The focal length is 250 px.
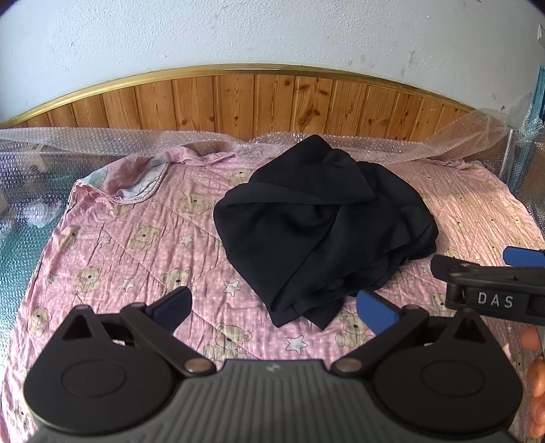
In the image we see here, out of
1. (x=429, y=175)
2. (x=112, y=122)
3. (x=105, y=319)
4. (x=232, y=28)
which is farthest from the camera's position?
(x=429, y=175)

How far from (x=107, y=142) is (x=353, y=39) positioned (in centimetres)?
57.4

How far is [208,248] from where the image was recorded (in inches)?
15.73

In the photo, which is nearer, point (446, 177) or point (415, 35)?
point (415, 35)

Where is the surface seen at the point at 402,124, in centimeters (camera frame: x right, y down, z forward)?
(34.7, -29.3, 58.2)

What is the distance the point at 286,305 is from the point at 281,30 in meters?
0.51

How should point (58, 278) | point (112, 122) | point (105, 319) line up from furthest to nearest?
point (112, 122)
point (58, 278)
point (105, 319)

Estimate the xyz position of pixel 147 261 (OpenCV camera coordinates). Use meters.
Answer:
(-0.204, 0.047, 0.372)

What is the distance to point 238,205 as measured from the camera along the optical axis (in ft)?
1.29

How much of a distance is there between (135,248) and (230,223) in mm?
175

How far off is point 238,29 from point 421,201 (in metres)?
0.48

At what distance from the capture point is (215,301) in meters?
0.34

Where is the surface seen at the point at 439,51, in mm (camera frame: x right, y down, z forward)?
(422, -463, 419)

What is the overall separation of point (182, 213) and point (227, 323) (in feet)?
0.76

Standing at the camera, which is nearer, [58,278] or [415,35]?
[58,278]

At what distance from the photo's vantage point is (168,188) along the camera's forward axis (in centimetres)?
49.4

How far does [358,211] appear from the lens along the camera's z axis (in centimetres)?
35.5

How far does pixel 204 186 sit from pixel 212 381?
0.49 meters

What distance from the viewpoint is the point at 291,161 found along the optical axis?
418 millimetres

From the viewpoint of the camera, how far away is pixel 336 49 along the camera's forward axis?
1.432 feet

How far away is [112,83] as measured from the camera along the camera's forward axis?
400 millimetres

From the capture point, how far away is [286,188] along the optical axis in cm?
37.3

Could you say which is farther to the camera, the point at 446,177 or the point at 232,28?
the point at 446,177
